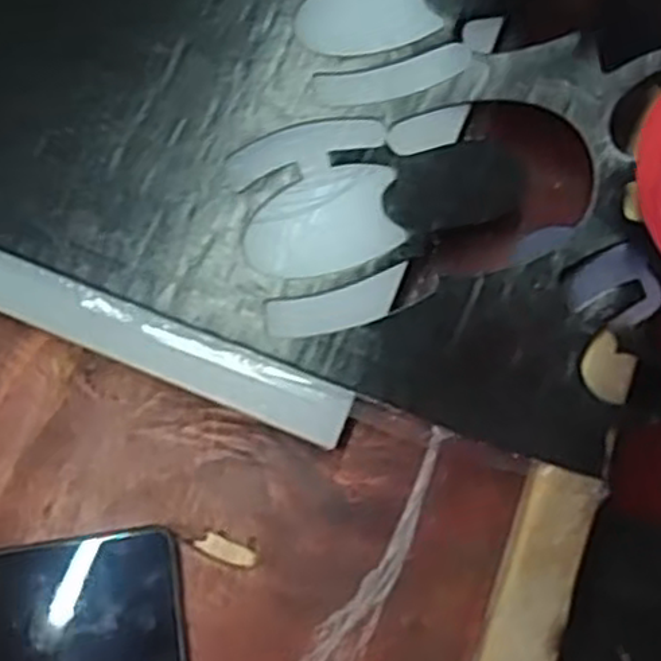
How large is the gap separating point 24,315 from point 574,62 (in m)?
0.32

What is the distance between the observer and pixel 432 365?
0.45 meters

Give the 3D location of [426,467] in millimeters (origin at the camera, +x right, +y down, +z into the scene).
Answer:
(48, 69, 461)

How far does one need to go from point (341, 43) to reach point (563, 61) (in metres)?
0.12

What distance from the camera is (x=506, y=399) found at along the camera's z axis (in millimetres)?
447

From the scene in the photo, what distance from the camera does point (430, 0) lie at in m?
0.48

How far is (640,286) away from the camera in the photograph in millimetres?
447

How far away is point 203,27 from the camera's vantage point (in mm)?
472

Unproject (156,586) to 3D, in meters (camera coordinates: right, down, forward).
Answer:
(-0.085, 0.124, 0.449)

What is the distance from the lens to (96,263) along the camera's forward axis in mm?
445

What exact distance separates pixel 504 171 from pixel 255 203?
0.13 meters

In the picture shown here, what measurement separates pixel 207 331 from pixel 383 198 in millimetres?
113

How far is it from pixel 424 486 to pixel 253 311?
0.12m

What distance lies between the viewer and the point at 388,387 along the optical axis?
0.44m

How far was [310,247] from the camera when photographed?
1.481 feet

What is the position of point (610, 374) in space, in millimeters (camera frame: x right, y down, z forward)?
(140, 21, 450)

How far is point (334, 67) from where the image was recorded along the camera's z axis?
18.64 inches
